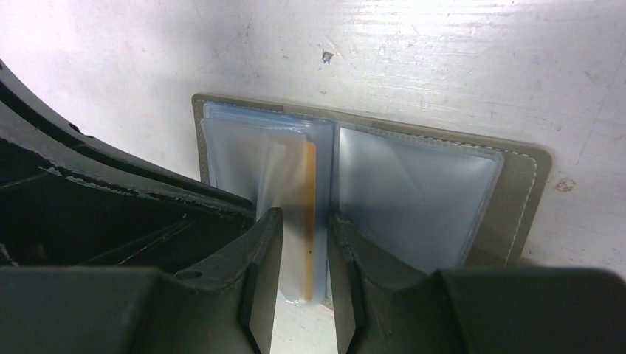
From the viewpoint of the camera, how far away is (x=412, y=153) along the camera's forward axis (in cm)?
12.2

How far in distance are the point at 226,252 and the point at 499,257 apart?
0.323 feet

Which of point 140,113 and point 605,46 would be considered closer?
point 605,46

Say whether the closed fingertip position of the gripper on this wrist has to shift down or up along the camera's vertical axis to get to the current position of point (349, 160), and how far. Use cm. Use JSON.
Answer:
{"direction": "up", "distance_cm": 2.5}

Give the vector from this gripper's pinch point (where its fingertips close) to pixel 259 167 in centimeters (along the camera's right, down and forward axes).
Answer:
(-2.1, -2.2, 0.0)

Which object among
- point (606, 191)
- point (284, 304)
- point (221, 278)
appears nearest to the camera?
point (221, 278)

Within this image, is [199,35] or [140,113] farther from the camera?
[140,113]

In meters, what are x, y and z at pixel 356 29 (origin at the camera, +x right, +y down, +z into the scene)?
(0.017, -0.055, 0.119)

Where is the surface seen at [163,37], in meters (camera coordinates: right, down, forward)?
(-0.081, -0.077, 0.176)

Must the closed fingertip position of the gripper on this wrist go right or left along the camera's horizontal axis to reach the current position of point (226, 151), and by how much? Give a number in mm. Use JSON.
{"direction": "left", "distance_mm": 39}

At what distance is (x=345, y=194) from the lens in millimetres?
142

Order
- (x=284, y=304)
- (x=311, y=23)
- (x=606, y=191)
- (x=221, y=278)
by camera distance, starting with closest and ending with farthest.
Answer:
(x=221, y=278), (x=606, y=191), (x=311, y=23), (x=284, y=304)

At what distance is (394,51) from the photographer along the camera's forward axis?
11.5cm

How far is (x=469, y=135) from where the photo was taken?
11.1cm

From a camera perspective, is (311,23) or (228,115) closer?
(311,23)

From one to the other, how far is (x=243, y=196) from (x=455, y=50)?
0.112m

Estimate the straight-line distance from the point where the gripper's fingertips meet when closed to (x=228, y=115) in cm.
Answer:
6.1

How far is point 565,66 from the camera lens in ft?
0.300

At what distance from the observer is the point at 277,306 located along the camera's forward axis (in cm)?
20.1

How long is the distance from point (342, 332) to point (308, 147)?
7.1cm

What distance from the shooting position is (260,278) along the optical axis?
80 millimetres

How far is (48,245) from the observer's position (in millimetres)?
97

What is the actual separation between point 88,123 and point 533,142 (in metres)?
0.294

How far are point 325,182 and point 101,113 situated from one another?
0.643ft

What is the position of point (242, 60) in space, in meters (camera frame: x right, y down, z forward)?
(-0.032, -0.055, 0.152)

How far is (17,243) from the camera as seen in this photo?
9.1 centimetres
